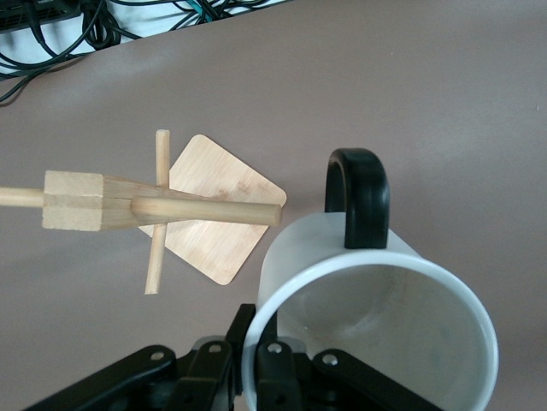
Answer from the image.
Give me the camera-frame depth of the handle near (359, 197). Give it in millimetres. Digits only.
123
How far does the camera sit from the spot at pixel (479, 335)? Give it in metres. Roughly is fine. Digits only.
0.13
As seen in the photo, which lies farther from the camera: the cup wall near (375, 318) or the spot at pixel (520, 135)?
spot at pixel (520, 135)
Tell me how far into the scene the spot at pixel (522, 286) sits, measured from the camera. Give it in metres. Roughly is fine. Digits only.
0.49
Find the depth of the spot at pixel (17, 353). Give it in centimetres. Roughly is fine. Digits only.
47
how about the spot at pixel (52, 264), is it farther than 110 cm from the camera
no
